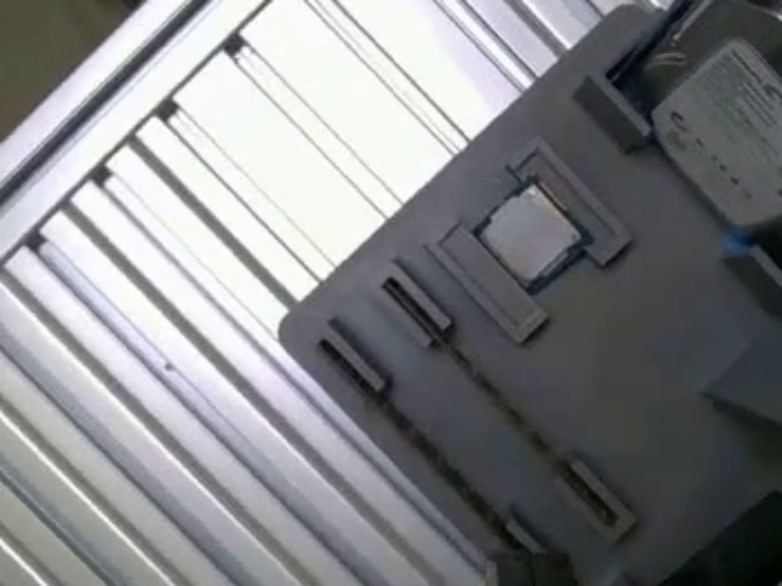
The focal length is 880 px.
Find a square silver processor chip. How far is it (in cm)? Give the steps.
Location: (532, 231)
Edge pixels: (503, 206), (562, 265)
Apparent size = sqrt((562 - 503)^2 + (265 - 206)^2) = 83 px
Physical size ≈ 3.5 cm
Depth = focal length * physical size / apparent size = 880 * 3.5 / 83 = 37.1 cm
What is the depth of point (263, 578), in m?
0.382
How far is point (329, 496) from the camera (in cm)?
38.0
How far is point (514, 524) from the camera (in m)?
0.363
